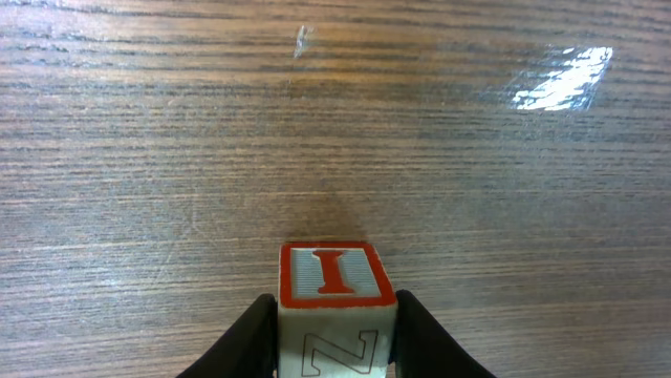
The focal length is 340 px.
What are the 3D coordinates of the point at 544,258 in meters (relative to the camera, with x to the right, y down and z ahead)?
(0.076, 0.025, 0.124)

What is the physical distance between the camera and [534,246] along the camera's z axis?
0.121 m

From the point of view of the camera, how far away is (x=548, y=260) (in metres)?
0.125

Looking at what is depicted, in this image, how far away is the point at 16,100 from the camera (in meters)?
0.082

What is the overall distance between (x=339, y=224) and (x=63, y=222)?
0.257ft

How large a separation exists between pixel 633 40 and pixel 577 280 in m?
0.085

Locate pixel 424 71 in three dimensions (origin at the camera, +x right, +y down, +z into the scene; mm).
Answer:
(24, -32, 93)

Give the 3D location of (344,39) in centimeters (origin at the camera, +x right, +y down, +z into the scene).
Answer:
(0.2, -3.8, 8.7)

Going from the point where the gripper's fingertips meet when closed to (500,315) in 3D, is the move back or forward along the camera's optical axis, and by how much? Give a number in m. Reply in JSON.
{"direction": "forward", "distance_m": 0.037}

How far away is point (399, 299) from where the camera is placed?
0.085m

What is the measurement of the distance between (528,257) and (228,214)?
0.106m

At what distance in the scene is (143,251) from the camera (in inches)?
3.97

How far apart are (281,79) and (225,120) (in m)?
0.018

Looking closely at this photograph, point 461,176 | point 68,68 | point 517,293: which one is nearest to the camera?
point 68,68

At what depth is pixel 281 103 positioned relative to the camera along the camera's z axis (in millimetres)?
91

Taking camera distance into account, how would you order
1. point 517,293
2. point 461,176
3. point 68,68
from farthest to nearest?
point 517,293 > point 461,176 > point 68,68

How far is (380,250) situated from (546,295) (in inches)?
2.88

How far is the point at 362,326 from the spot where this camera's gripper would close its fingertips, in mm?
16

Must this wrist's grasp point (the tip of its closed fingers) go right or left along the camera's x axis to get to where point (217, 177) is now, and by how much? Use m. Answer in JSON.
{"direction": "left", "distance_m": 0.032}

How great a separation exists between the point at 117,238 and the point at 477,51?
0.115 meters

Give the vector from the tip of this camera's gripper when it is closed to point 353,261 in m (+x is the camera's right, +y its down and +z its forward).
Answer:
(0.006, -0.013, 0.002)

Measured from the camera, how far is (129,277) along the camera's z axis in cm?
10.4

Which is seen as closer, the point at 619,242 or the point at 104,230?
the point at 104,230

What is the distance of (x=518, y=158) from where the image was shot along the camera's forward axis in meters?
0.107

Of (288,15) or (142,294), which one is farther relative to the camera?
(142,294)

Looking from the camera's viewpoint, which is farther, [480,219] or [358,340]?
[480,219]

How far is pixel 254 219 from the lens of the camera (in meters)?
0.102
